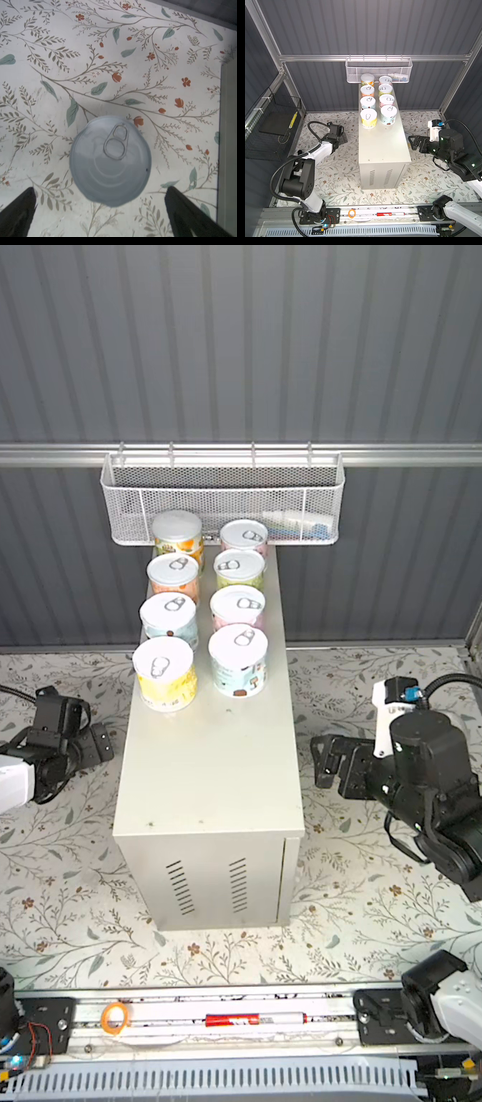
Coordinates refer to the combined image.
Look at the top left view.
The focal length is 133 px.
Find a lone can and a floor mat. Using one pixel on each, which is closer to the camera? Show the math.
Lone can: pixel (111, 160), depth: about 12.2 cm
Floor mat: pixel (13, 92), depth: about 19.4 cm
Depths: 12.2 < 19.4
Answer: lone can
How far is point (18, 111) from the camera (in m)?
0.187
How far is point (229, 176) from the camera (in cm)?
17.1
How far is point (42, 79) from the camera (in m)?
0.203
